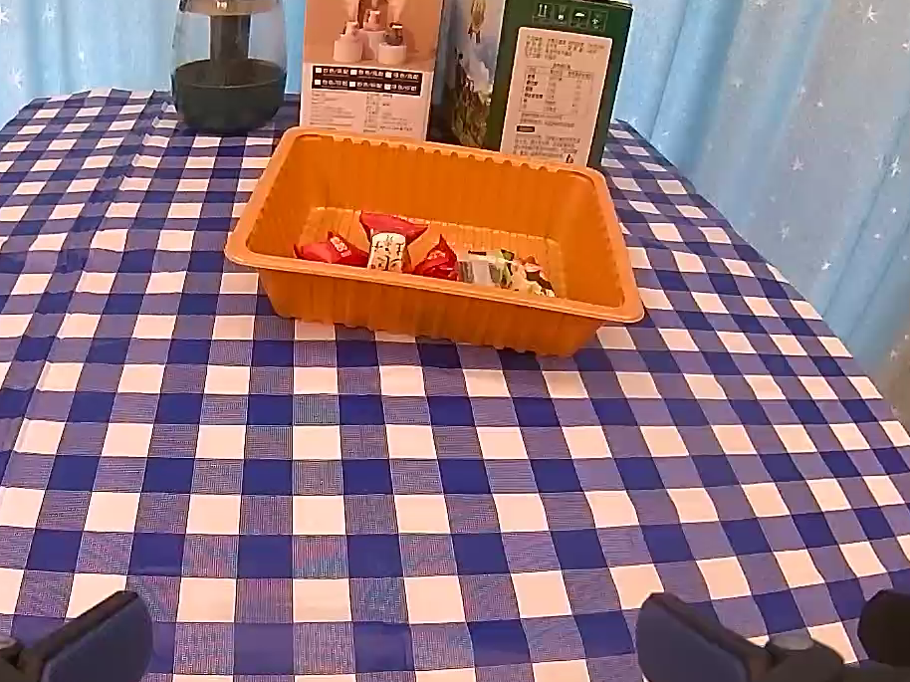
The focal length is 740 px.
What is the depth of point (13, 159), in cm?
67.3
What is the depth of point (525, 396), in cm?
48.2
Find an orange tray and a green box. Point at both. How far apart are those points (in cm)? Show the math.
Orange tray: pixel (551, 212), depth ≈ 61.3 cm
Green box: pixel (534, 46), depth ≈ 60.2 cm
Difference across the image ≈ 15.8 cm
Depth difference = 61.3 − 60.2 = 1.1 cm
Total distance = √(difference across the image² + depth difference²) = √(15.8² + 1.1²) = 15.8 cm
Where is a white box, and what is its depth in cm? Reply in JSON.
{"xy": [373, 23], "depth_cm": 65.1}
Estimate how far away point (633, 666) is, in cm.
34.1
